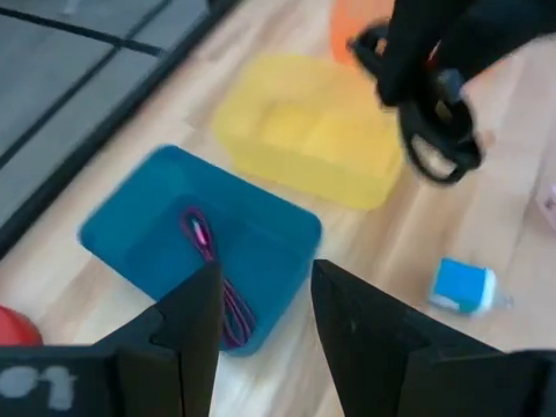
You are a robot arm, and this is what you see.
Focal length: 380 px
how far is the light-blue charger block at (463, 287) away from the gripper tips
approximately 9.4 inches
Would the gripper still be short of the blue bin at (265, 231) after advancing 5 inches in the direction it points? (yes/no)
yes
